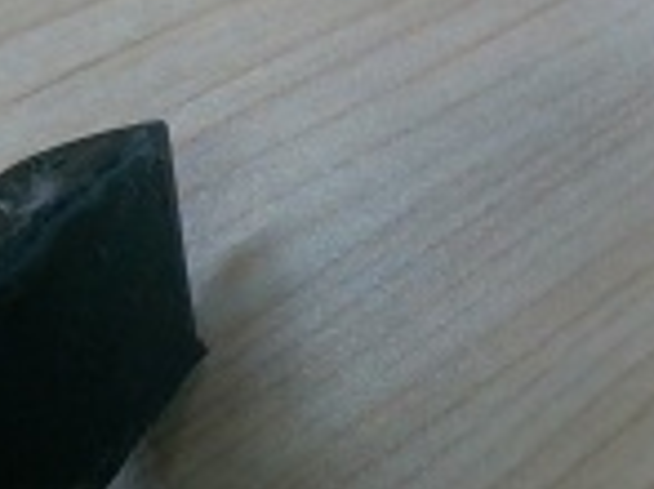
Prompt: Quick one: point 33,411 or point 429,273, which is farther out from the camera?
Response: Point 429,273.

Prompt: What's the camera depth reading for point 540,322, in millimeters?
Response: About 96 millimeters.

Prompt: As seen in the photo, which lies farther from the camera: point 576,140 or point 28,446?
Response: Point 576,140.

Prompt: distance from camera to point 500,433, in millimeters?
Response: About 94 millimeters.

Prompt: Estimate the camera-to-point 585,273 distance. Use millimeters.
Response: About 96 millimeters.

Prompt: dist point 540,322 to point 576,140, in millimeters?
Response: About 20 millimeters.

